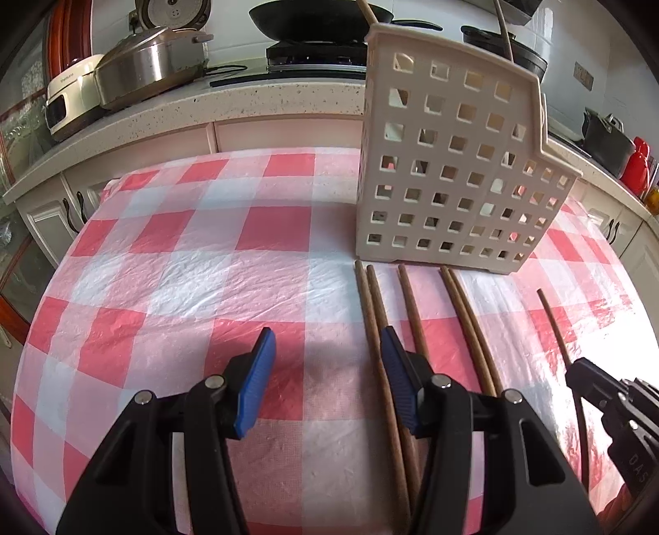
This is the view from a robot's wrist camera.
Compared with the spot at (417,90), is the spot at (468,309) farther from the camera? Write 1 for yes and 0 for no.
1
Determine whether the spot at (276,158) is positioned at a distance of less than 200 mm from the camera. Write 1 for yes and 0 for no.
0
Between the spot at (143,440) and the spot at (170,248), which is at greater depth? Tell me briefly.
Looks like the spot at (170,248).
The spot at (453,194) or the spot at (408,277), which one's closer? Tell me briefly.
It's the spot at (453,194).
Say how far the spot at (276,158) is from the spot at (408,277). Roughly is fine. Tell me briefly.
Just about 225 mm.
